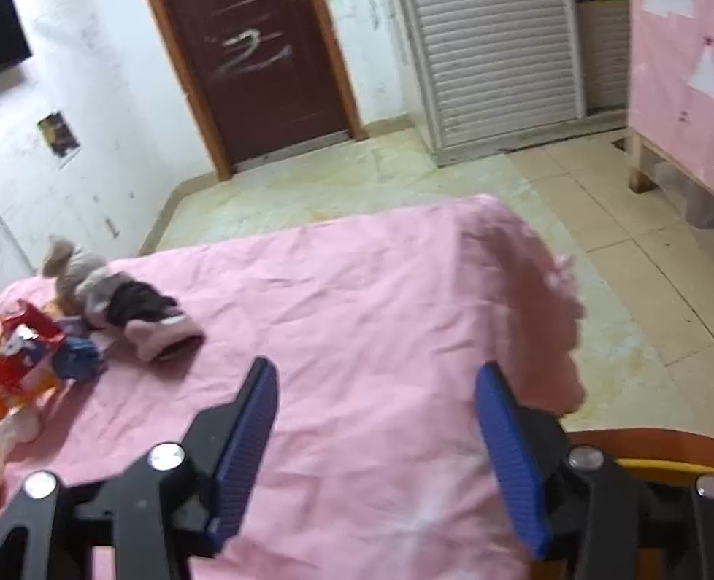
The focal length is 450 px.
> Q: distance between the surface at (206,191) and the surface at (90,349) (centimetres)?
244.0 cm
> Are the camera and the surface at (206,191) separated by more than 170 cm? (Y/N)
Y
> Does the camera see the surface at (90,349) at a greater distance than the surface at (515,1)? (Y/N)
N
